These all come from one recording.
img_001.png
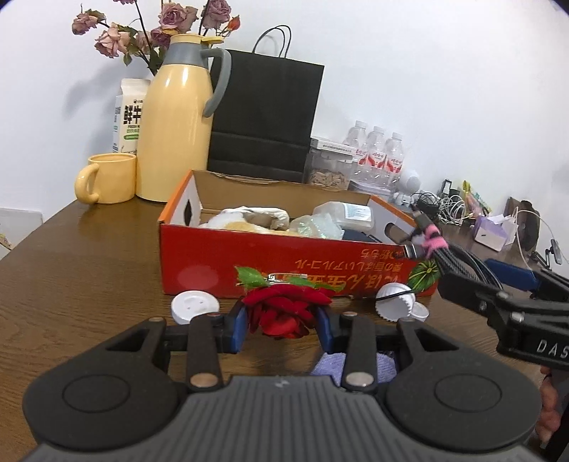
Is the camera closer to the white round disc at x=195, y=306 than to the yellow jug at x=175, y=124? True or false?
True
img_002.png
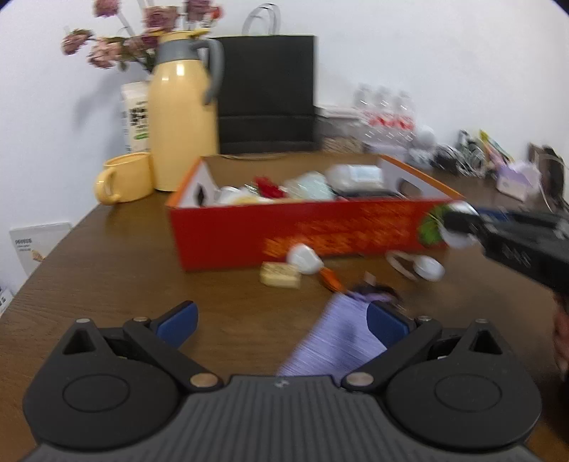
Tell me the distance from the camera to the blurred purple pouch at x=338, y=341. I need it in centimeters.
17.4 centimeters
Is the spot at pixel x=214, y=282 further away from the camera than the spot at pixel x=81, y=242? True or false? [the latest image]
False
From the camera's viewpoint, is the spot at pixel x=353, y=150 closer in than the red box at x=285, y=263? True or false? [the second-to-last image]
False
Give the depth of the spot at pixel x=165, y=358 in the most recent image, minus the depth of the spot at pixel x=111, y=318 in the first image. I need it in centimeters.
-11.3 centimeters
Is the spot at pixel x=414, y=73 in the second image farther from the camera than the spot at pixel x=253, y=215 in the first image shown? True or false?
True
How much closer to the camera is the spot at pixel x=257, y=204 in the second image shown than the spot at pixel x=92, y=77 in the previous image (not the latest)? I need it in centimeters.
26.8 centimeters
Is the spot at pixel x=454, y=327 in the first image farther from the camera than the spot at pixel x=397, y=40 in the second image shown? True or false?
False
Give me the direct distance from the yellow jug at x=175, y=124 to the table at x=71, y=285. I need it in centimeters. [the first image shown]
30.7 centimeters
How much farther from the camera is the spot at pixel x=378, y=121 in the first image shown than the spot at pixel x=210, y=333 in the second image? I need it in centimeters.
51.1 centimeters
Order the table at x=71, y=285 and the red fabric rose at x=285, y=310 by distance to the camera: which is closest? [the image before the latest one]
The red fabric rose
